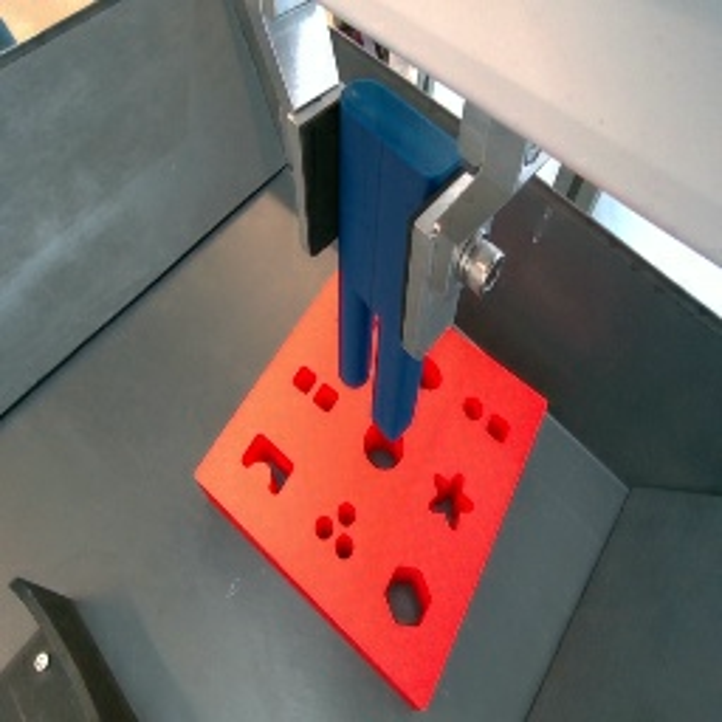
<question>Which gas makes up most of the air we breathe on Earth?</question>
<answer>Nitrogen</answer>
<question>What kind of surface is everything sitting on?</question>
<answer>A smooth dark grey bin floor</answer>
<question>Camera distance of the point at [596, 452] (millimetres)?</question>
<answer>~439 mm</answer>
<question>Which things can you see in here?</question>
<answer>There is a blue two-pronged piece, a metal gripper, a red board with holes, grey bin walls and a dark bracket with a screw.</answer>
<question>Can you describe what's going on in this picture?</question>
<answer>A metal gripper holds a blue two-pronged piece above a red board with variously shaped holes cut into it.</answer>
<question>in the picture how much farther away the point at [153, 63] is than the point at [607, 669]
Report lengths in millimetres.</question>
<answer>~161 mm</answer>
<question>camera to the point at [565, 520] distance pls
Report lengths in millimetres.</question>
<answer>~417 mm</answer>
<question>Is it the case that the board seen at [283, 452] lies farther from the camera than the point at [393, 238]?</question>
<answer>Yes</answer>
